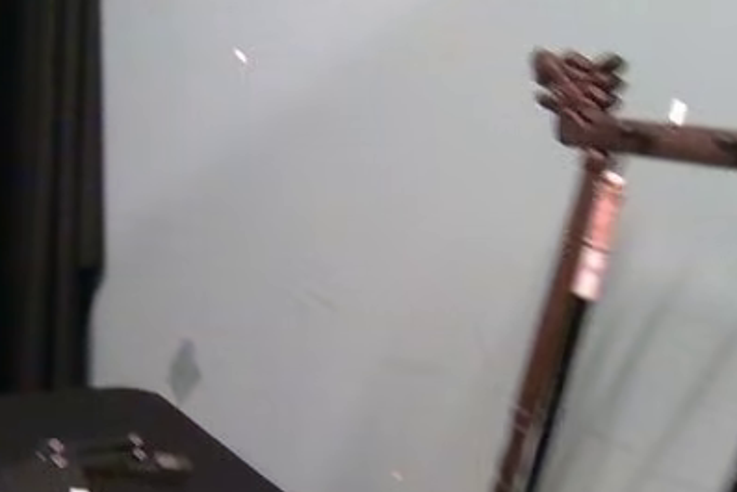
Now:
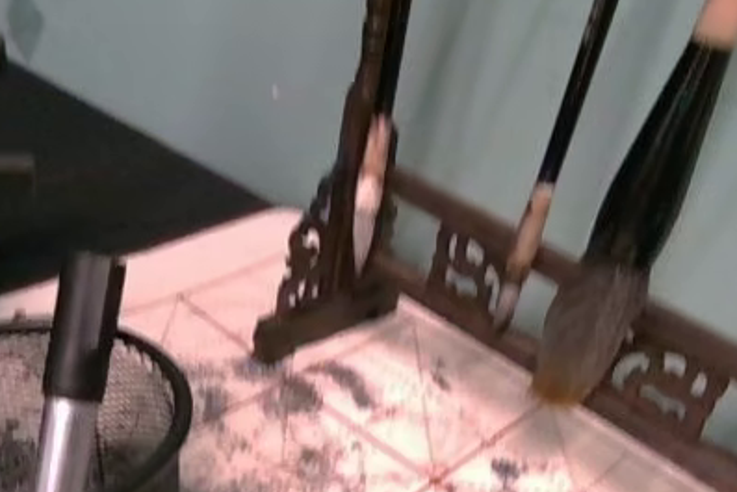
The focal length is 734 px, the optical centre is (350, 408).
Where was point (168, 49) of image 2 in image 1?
[306, 421]
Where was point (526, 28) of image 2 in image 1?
[635, 476]
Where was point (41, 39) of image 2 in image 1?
[196, 388]
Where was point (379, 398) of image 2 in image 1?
out of view
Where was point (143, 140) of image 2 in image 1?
[271, 491]
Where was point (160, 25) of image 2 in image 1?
[302, 402]
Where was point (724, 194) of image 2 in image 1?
out of view
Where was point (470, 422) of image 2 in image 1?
out of view
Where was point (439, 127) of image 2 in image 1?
out of view
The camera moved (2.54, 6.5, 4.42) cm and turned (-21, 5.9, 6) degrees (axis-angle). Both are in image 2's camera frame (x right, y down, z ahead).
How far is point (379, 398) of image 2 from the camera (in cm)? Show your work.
Same point in image 1: out of view, so can't triangulate
Estimated depth ≈ 37.8 cm
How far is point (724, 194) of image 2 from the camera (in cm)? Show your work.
Same point in image 1: out of view, so can't triangulate
Estimated depth ≈ 34.4 cm
